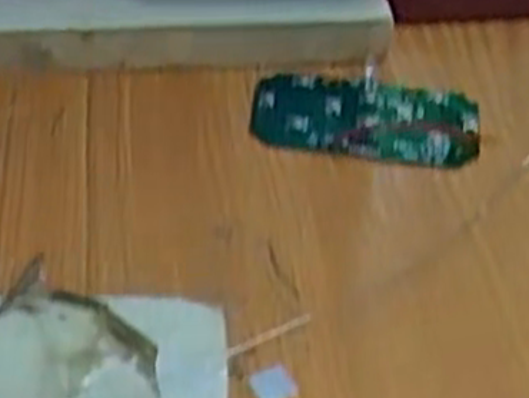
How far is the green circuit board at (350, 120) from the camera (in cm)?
35.4
